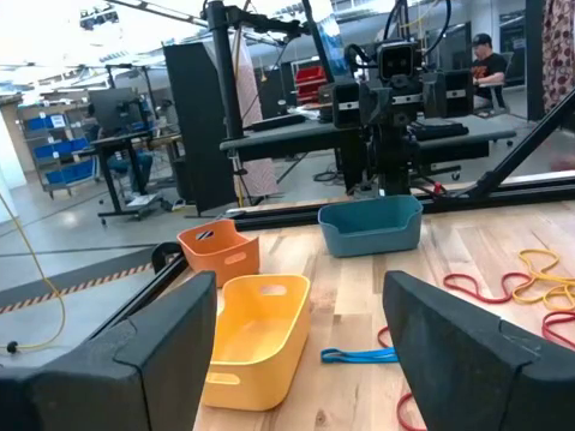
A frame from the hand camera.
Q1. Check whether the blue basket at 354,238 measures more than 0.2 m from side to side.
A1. No

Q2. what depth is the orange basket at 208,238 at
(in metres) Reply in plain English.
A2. In camera coordinates, the orange basket at 208,238 has a depth of 0.696 m.

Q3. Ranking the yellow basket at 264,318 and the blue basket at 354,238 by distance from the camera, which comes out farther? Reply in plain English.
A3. Of the yellow basket at 264,318 and the blue basket at 354,238, the more remote from the camera is the blue basket.

